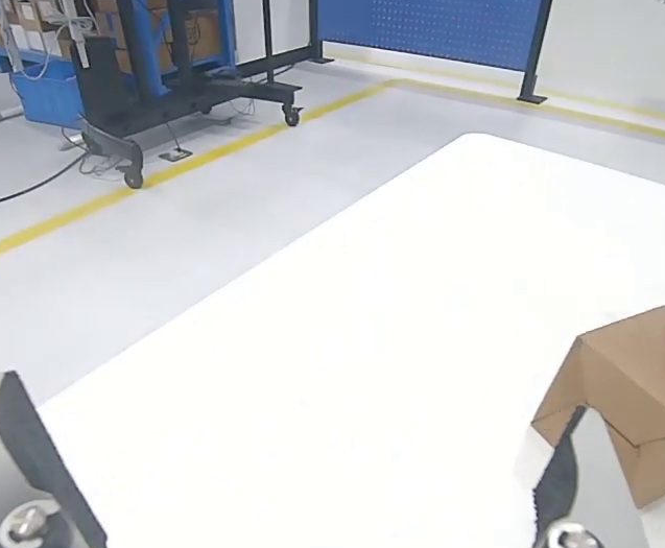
Is the carton at (655, 392) farther from the camera than the point at (476, 236), or is it the other way around?
a: the point at (476, 236)
b: the carton at (655, 392)
=> a
How far back from the lens is the point at (476, 456)?
a: 0.31 m
b: 0.64 m
c: 1.31 m
=> a
Give me the range from the camera to the point at (55, 130).
a: 4.51 m
b: 2.67 m
c: 7.61 m
=> b
The point at (457, 81): how much farther than the point at (562, 538)?
a: 2.28 m
b: 3.43 m
=> b
Along the viewing direction, how far away is the point at (475, 65)?
a: 1.59 m
b: 3.39 m
=> b
Can you tell how far the point at (643, 322) is from the camera?
a: 0.30 m
b: 0.21 m
c: 0.14 m
=> a
distance the point at (475, 65) and the point at (476, 456)
a: 3.46 m
b: 2.10 m
c: 9.38 m
d: 5.70 m
=> a
